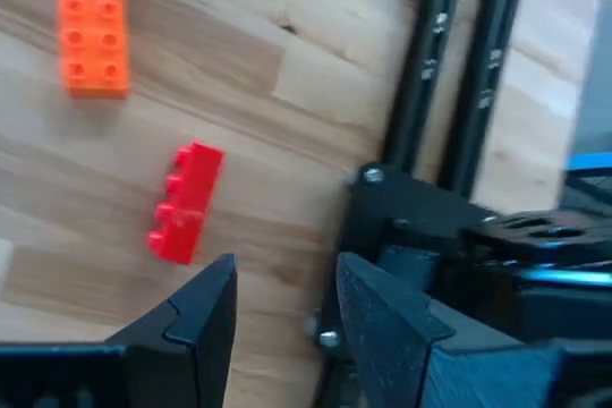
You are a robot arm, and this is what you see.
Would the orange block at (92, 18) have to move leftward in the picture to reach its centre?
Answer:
no
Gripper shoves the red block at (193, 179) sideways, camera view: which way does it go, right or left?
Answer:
left
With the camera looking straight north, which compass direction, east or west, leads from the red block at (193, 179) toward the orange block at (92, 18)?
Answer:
west
